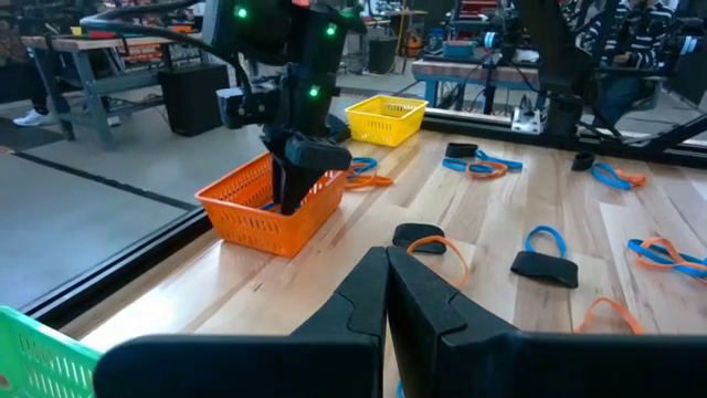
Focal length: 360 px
Operator: You're trying to reach the green basket at [48, 364]. Move left or right?
(A) right
(B) left
Robot: (B) left
Operator: Camera frame question: should the TCP go up or down to point at the green basket at [48, 364]?
(A) down
(B) up
Robot: (A) down
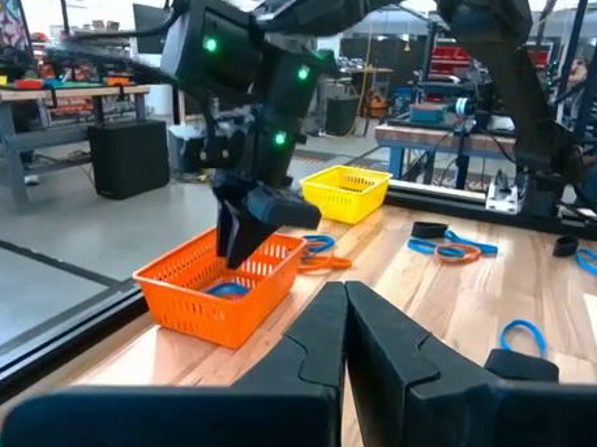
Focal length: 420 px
Operator: You're trying to reach the orange basket at [220, 318]. Move left or right?
(A) left
(B) right
Robot: (A) left
Operator: Camera frame question: should the TCP go up or down to point at the orange basket at [220, 318]?
(A) down
(B) up
Robot: (A) down
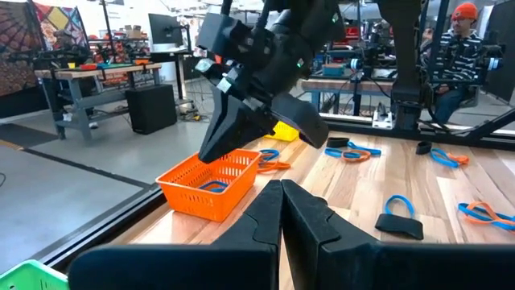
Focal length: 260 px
Operator: You're trying to reach the orange basket at [204, 204]. Move left or right?
(A) left
(B) right
Robot: (A) left
Operator: Camera frame question: should the TCP go up or down to point at the orange basket at [204, 204]?
(A) up
(B) down
Robot: (B) down
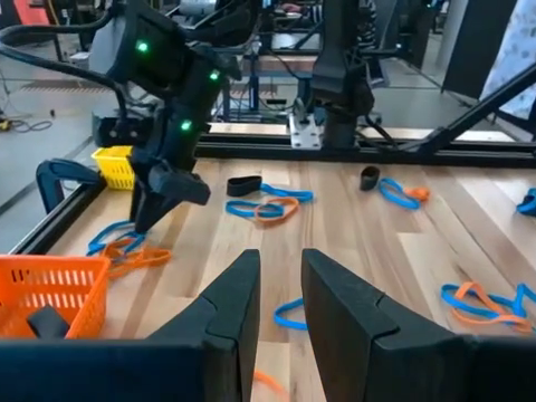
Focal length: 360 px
Operator: You're trying to reach the orange basket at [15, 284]. Move left or right?
(A) left
(B) right
Robot: (A) left
Operator: Camera frame question: should the TCP go up or down to point at the orange basket?
(A) down
(B) up
Robot: (A) down
